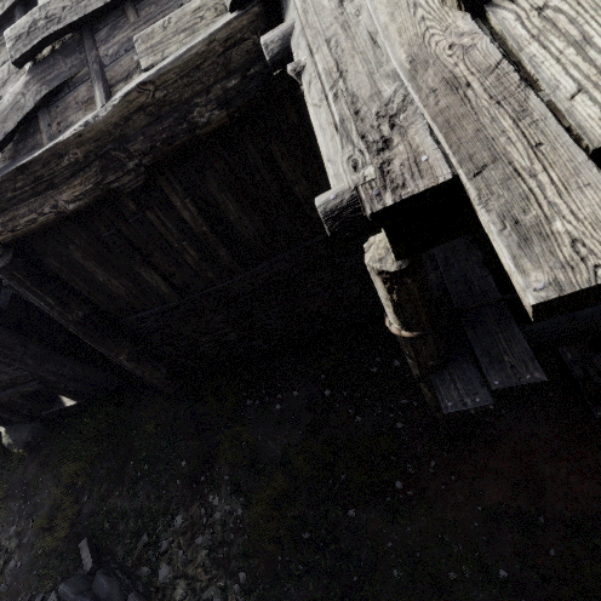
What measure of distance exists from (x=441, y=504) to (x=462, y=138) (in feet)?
16.9

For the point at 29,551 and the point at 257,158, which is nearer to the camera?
the point at 257,158

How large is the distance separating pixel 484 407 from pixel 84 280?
5.66 meters

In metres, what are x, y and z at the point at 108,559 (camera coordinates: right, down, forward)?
(-3.38, 4.50, 6.93)

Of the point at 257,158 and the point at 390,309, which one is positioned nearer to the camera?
the point at 390,309

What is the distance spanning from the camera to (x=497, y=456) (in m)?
5.59

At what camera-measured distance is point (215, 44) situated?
350 centimetres

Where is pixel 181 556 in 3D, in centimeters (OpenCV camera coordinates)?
(-194, 410, 643)

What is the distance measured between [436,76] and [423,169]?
62 cm

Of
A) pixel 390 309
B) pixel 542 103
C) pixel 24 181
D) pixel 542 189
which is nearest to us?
pixel 542 189

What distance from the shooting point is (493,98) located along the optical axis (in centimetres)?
199

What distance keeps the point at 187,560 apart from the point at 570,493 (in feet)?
18.2

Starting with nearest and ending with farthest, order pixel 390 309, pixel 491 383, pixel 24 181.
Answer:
pixel 390 309 < pixel 491 383 < pixel 24 181

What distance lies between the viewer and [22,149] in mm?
4423

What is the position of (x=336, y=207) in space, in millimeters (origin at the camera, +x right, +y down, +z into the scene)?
(204, -546, 2228)

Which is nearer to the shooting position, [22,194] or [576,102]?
[576,102]

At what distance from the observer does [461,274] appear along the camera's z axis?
14.7 feet

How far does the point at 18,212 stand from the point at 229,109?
3.10 meters

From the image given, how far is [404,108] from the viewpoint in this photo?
2230 mm

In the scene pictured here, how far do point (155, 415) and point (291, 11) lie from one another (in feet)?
25.3

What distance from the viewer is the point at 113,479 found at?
7783 mm

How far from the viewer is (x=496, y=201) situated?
183 cm

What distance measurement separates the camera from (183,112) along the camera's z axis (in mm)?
3923
